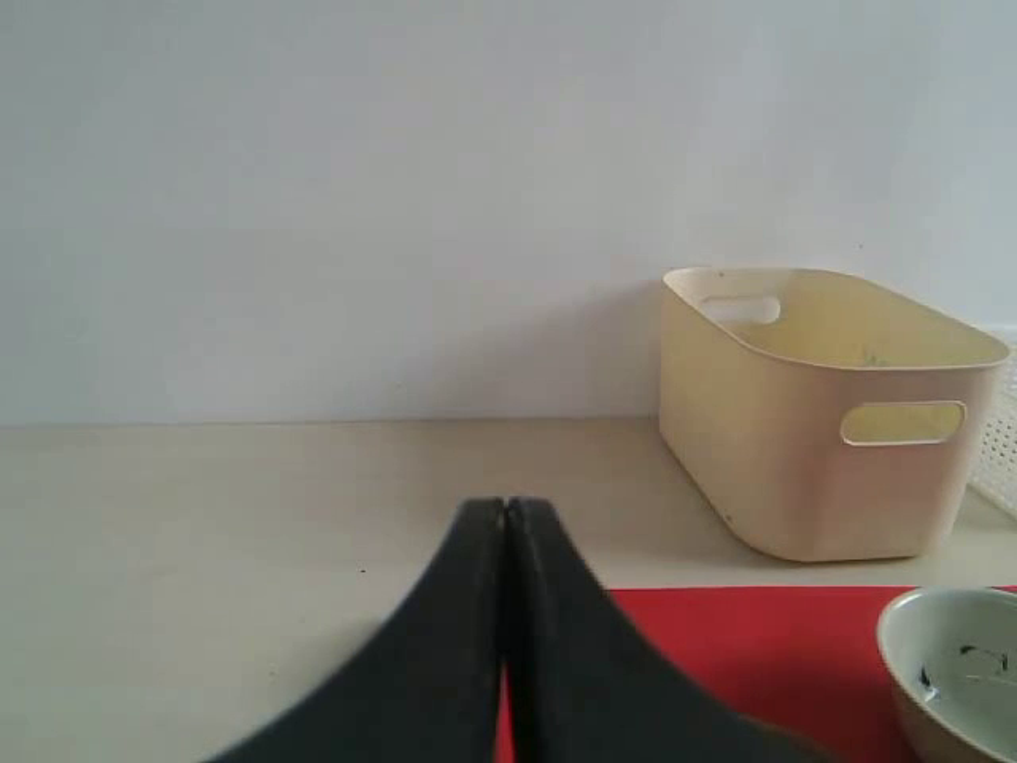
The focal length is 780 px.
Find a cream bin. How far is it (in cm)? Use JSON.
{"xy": [812, 431], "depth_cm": 46.7}
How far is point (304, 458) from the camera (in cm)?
62.5
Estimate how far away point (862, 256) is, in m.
0.670
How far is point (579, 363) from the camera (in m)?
0.688
